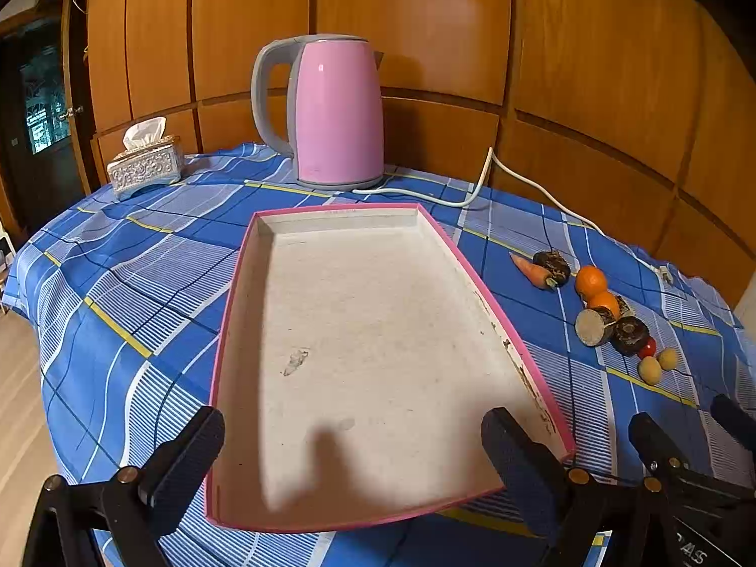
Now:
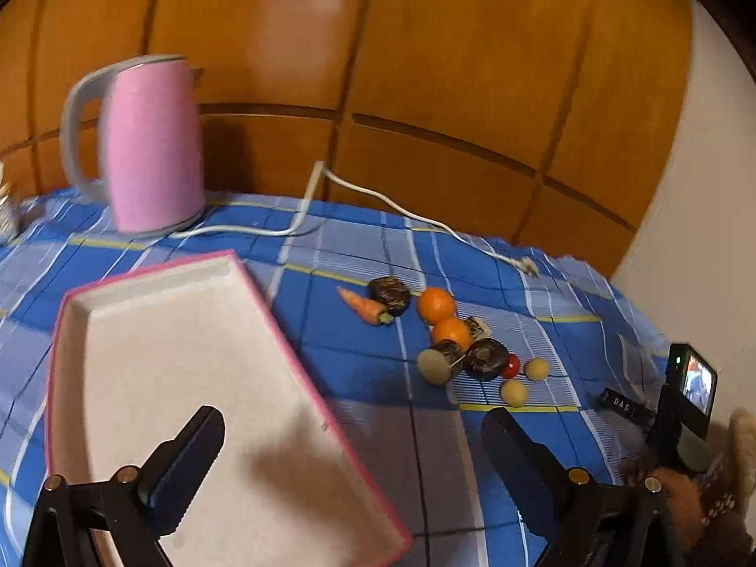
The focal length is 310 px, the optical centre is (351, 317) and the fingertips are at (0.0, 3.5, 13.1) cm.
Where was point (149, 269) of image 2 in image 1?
[342, 207]
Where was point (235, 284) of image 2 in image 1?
[424, 232]
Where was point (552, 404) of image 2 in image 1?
[677, 395]
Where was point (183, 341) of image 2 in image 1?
[374, 267]
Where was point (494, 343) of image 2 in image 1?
[637, 321]
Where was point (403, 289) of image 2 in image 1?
[564, 264]
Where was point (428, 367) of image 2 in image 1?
[584, 326]
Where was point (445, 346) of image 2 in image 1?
[600, 310]
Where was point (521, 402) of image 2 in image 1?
[654, 381]
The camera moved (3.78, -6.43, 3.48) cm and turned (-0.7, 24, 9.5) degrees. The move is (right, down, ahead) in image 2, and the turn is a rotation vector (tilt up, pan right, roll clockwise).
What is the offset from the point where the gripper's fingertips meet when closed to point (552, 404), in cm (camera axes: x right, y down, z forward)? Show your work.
In image 1: (677, 395)
Lens distortion: too large to triangulate
Depth ≈ 26.8 cm
Right of the camera ≈ 21.3 cm
Down from the camera ≈ 9.2 cm
Offset = (right, down, depth) - fingertips = (21.3, 9.2, 26.8) - (0.0, 3.5, 13.1) = (21.3, 5.7, 13.7) cm
Between the fingers? no
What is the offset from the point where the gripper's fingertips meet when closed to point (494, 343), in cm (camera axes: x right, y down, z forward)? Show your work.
In image 1: (637, 321)
Lens distortion: too large to triangulate
Depth ≈ 27.6 cm
Right of the camera ≈ 13.8 cm
Down from the camera ≈ 2.5 cm
Offset = (right, down, depth) - fingertips = (13.8, 2.5, 27.6) - (0.0, 3.5, 13.1) = (13.8, -1.0, 14.5) cm
Between the fingers? no
